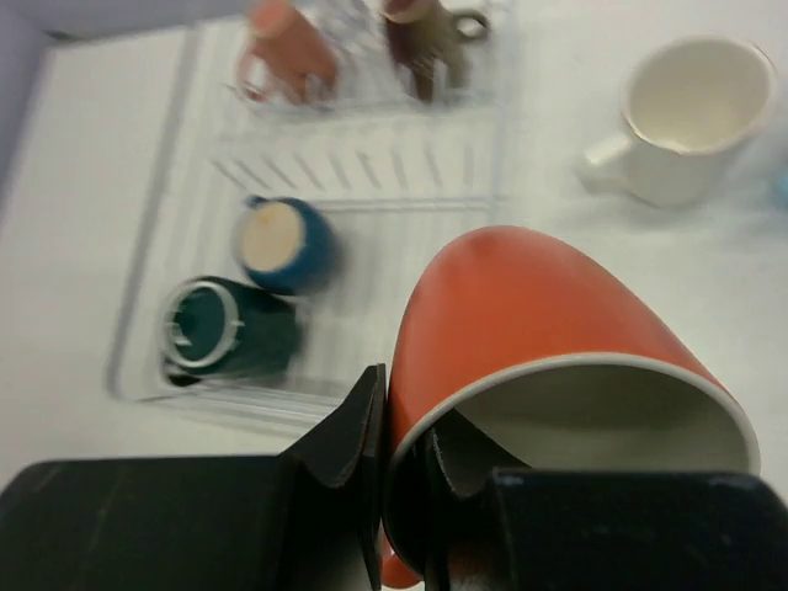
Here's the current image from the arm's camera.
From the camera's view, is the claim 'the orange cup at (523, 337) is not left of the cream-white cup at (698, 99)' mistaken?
yes

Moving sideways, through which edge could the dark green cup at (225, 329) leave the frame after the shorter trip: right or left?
left

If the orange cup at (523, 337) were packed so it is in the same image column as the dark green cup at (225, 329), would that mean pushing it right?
no

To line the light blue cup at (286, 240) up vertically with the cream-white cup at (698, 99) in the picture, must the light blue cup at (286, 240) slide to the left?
no

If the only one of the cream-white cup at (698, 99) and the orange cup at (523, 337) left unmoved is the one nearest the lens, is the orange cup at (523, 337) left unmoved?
yes

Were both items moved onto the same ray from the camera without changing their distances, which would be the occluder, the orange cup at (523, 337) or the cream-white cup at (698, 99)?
the orange cup

